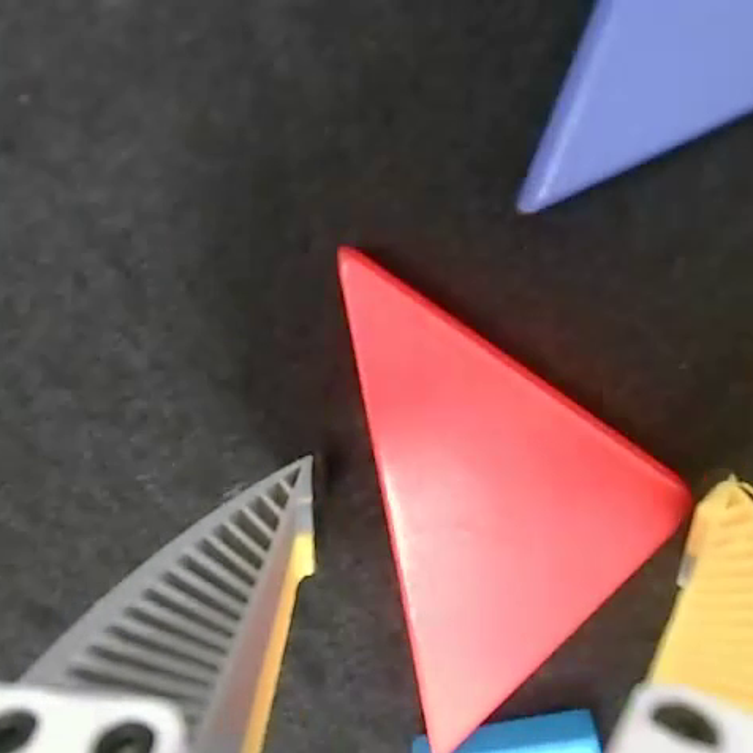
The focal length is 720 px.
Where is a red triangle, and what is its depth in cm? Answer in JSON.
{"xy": [524, 510], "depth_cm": 11.3}
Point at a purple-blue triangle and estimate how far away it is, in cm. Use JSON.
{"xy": [665, 70], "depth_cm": 8.7}
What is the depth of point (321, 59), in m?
0.095
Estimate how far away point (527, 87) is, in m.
0.095
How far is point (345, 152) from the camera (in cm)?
9.9
